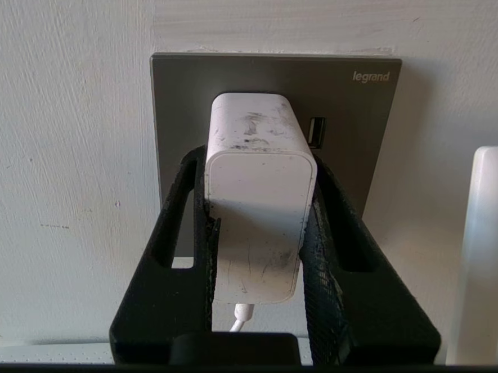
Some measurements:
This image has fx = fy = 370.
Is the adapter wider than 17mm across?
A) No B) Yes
B) Yes

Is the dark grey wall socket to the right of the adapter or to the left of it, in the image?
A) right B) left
A) right

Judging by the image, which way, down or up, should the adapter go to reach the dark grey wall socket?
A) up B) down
A) up

